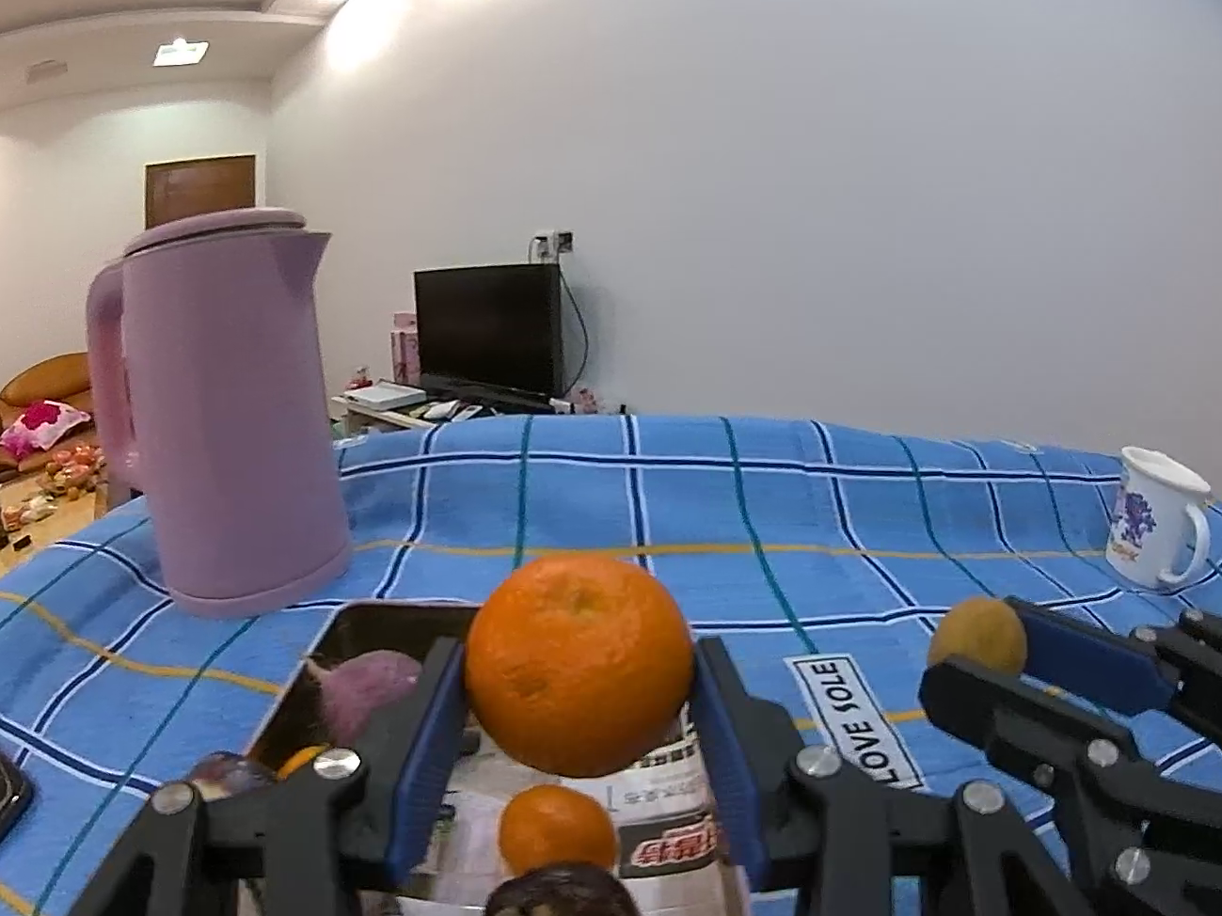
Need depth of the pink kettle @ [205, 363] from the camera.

25.1 cm

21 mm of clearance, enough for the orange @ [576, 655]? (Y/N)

N

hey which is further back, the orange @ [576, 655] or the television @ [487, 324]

the television

